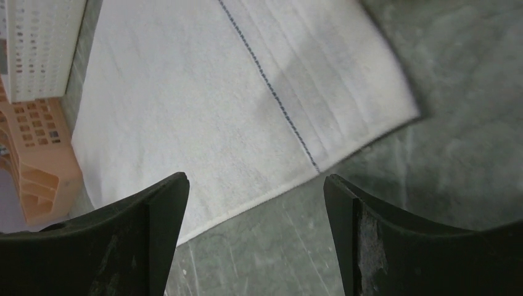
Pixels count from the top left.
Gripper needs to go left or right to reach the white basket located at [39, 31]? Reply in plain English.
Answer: Measured against the claw, the white basket located at [39, 31] lies left.
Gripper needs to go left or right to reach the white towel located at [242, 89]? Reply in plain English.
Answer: Measured against the claw, the white towel located at [242, 89] lies left.
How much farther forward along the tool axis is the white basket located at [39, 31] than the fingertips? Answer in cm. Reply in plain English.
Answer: Along the gripper's pointing direction, the white basket located at [39, 31] lies ahead of the fingertips by 28 cm.
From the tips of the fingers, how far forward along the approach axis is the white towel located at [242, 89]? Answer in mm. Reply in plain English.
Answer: The forward distance from the fingertips along the gripper's pointing direction to the white towel located at [242, 89] is 76 mm.
